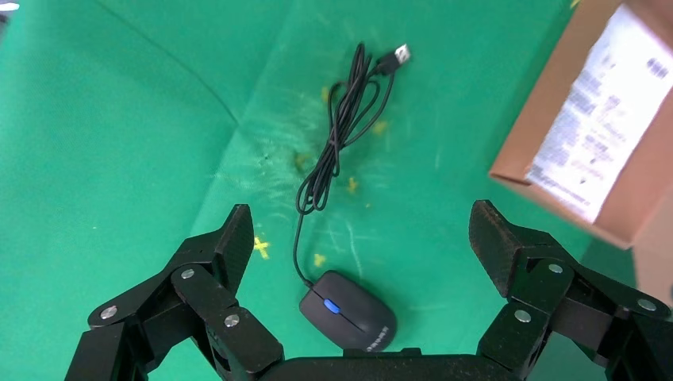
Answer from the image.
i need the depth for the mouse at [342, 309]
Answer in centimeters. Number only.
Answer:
32.5
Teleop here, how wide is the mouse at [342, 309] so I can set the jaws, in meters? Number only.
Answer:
0.058
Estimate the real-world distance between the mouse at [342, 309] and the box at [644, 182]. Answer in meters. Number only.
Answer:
0.357
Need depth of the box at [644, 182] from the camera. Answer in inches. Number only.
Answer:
14.8
